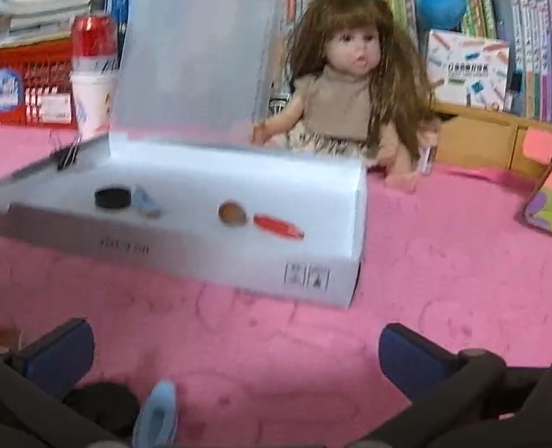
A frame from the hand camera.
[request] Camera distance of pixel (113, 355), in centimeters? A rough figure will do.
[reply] 22 centimeters
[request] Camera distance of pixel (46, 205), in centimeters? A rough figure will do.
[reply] 37 centimeters
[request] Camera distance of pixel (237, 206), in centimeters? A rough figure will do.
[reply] 37 centimeters
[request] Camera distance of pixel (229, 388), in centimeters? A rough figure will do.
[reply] 21 centimeters
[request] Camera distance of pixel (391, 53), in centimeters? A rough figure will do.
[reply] 50 centimeters
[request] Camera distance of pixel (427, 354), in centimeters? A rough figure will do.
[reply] 10 centimeters
